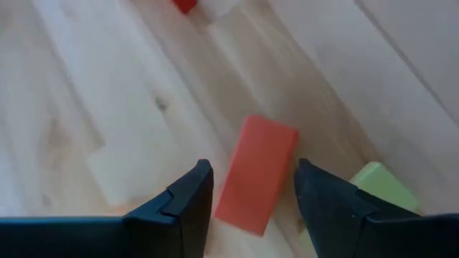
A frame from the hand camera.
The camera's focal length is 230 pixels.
Suppose a straight sweep across the picture passes the red-orange block located at 256,174 and then the green block located at 379,190. Does it end on the left or right side? Answer: right
To centre the green block located at 379,190 by extending the frame, which side should I extend, right or left? Answer: right
